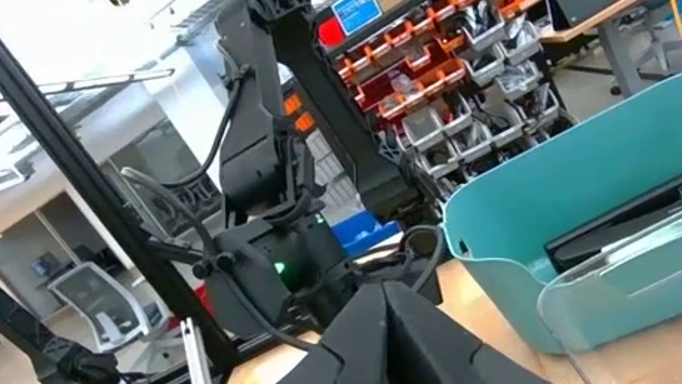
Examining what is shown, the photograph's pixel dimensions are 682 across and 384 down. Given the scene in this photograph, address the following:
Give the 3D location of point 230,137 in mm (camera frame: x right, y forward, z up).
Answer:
(-95, 413, 47)

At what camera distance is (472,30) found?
206.9cm

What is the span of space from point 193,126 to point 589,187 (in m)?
5.01

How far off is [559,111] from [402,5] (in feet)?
2.76

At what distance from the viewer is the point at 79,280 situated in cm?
324.9

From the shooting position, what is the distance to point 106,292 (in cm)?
325.0

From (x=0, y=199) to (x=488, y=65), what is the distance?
480.7cm

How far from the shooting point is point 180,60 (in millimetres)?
5031

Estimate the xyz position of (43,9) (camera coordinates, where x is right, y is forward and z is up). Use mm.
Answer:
(-2407, 3889, 1472)

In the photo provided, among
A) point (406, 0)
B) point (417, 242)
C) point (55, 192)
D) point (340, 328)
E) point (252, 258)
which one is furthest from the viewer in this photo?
point (55, 192)

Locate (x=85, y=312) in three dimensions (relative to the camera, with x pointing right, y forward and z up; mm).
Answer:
(-1797, 3272, -843)

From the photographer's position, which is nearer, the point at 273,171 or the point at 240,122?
the point at 273,171

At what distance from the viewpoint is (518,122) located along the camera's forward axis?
2.19 meters

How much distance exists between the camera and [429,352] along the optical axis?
2.77 inches

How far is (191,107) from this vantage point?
508.4 centimetres

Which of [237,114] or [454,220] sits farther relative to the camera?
[454,220]

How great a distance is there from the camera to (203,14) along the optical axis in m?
4.91

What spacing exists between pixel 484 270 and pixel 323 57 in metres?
0.33

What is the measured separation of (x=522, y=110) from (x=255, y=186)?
80.67 inches

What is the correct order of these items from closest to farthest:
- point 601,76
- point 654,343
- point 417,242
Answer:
point 654,343 → point 417,242 → point 601,76

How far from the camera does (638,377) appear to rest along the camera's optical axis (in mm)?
336

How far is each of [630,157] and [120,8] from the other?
4723 mm

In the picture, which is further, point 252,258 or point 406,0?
point 406,0
